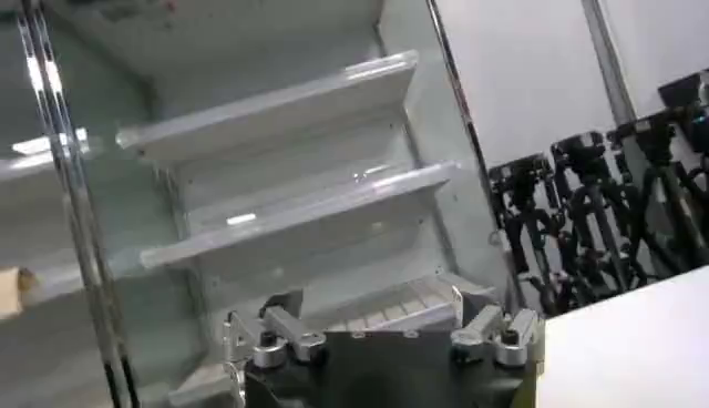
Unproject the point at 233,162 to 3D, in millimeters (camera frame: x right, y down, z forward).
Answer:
(-453, -171, 1354)

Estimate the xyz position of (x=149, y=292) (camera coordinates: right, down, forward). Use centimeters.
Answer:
(-56.5, 22.8, 99.4)

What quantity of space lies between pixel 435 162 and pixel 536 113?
788mm

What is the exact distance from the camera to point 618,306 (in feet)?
1.73

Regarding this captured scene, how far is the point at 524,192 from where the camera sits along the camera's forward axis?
1.15 meters

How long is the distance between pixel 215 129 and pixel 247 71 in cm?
39.5

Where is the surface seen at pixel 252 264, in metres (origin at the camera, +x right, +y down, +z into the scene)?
(-0.369, 0.198, 1.301)

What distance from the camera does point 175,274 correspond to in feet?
3.91

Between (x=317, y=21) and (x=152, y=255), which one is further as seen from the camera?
(x=317, y=21)

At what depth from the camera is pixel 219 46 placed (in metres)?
1.28

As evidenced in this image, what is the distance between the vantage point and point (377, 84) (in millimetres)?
1127

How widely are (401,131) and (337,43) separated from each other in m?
0.42

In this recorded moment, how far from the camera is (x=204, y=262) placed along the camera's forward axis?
1.29 metres

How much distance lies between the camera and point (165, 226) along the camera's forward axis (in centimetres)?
121.0

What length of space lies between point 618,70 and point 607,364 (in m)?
1.81

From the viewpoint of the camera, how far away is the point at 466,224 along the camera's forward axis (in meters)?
1.07

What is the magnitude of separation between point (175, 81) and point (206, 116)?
43.1cm

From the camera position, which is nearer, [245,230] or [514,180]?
[245,230]

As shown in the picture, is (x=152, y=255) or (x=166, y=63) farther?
(x=166, y=63)

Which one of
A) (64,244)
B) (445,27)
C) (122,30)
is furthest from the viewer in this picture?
(445,27)

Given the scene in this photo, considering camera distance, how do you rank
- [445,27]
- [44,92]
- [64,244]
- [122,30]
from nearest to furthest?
[44,92], [122,30], [64,244], [445,27]

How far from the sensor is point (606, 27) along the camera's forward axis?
66.33 inches

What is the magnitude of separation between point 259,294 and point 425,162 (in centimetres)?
74.8
